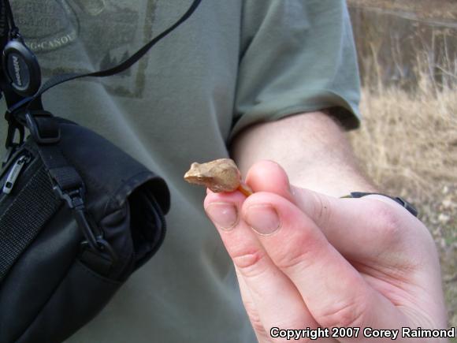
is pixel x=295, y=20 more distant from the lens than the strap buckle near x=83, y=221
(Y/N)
Y
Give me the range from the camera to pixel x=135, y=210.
about 52.8 cm
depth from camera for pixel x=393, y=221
about 47.5 cm
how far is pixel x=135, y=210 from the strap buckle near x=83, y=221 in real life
about 6.3 cm
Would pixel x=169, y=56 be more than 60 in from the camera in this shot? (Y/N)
N
